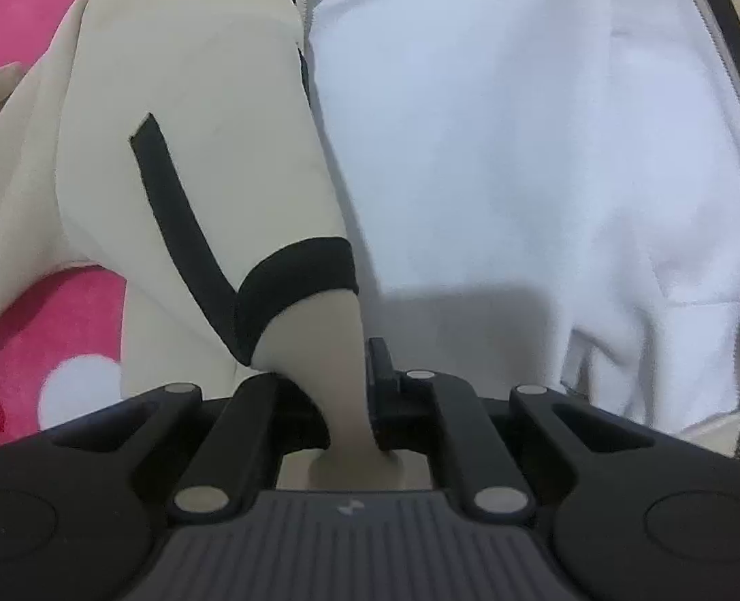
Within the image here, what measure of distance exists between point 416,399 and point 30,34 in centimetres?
44.6

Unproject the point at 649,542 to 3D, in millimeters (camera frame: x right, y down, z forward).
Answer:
(35, 31, 52)

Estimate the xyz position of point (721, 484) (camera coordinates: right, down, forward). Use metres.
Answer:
(0.052, 0.028, 0.059)

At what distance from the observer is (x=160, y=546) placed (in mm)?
52

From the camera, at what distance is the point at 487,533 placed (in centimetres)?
5.8

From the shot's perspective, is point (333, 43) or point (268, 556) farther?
point (333, 43)

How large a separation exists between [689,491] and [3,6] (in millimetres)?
565

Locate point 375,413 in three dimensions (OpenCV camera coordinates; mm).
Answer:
(1, 22, 98)

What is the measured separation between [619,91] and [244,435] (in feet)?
0.793

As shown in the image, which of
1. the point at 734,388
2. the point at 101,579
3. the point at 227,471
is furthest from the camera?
the point at 734,388

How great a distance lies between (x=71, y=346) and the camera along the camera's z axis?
28.8 centimetres

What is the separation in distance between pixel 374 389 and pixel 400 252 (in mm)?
149

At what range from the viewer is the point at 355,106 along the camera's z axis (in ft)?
0.831

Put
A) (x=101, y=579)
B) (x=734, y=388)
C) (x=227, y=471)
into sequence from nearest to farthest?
(x=101, y=579) < (x=227, y=471) < (x=734, y=388)

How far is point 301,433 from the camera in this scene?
96mm

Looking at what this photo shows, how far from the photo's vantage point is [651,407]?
213mm

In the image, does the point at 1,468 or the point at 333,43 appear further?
the point at 333,43

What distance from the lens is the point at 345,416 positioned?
99 mm

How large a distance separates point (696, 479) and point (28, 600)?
0.287 ft

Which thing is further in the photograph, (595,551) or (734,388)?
(734,388)

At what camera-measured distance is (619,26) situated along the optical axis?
0.732 ft

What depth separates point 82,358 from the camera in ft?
0.940
